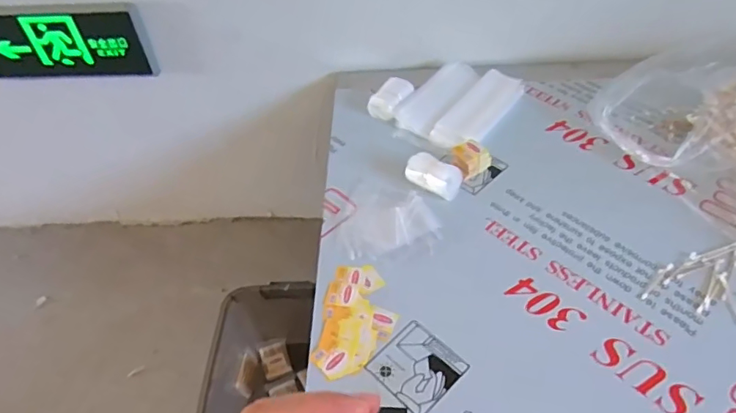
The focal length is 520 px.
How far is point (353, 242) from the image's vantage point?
2.489ft

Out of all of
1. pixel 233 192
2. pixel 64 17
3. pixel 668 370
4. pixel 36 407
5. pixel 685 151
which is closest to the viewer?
pixel 668 370

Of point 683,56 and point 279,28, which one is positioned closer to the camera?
point 683,56

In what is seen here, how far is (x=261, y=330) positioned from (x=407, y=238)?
59.7cm

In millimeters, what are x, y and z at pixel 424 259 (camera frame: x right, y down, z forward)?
(79, 74, 732)

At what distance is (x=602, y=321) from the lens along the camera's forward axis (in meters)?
0.656

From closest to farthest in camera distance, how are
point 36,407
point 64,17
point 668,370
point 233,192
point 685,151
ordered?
point 668,370, point 685,151, point 64,17, point 36,407, point 233,192

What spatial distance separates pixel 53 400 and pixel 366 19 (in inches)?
39.15

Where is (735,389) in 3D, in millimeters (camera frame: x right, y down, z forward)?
(417, 208, 594)

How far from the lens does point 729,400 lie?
0.586 metres

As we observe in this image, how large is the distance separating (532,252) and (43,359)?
3.430 ft

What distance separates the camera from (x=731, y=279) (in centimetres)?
68.0

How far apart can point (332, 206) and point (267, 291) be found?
317 mm

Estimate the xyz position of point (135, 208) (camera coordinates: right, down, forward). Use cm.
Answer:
(-59.9, 0.5, 135.3)

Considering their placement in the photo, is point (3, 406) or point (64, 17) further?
point (3, 406)

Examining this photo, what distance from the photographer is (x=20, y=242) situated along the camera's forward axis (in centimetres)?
135.0

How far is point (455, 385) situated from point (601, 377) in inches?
6.67

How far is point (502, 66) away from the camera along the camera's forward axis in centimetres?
98.2

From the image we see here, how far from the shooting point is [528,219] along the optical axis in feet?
2.523

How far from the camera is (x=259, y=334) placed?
1185mm

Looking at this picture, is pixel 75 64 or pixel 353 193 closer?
pixel 353 193

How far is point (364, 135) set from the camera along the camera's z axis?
909mm

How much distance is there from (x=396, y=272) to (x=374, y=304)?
57mm
